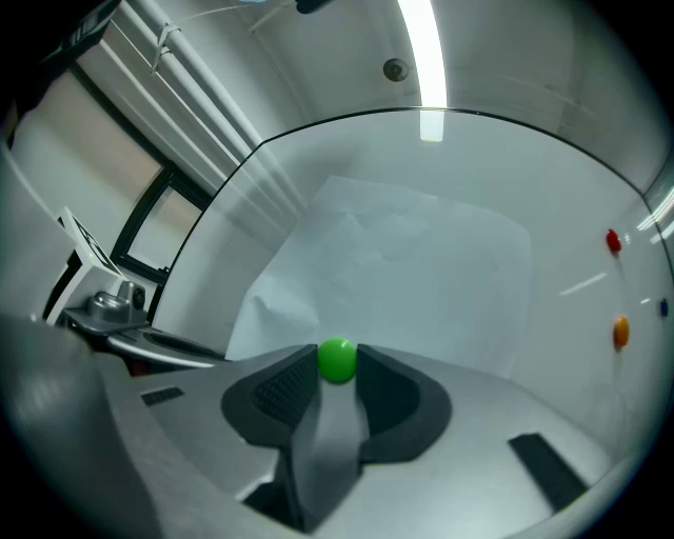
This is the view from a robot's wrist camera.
the paper near x=400, y=275 depth from viewpoint (millimetres) ... 117
additional distance the spot at x=302, y=222 beyond the green magnet near x=337, y=359 (millimetres) ... 70
greater camera distance (the spot at x=213, y=273, the spot at x=380, y=294) ... spot at x=213, y=273
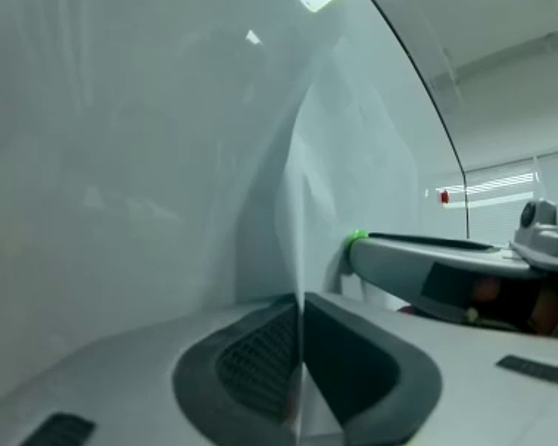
the paper near x=342, y=196 depth from viewpoint (millimetres) ... 154
additional distance the spot at x=502, y=143 beyond the spot at x=443, y=203 (millimetres) ... 860
greater camera distance (the spot at x=136, y=275, the spot at x=474, y=131) ... spot at x=474, y=131
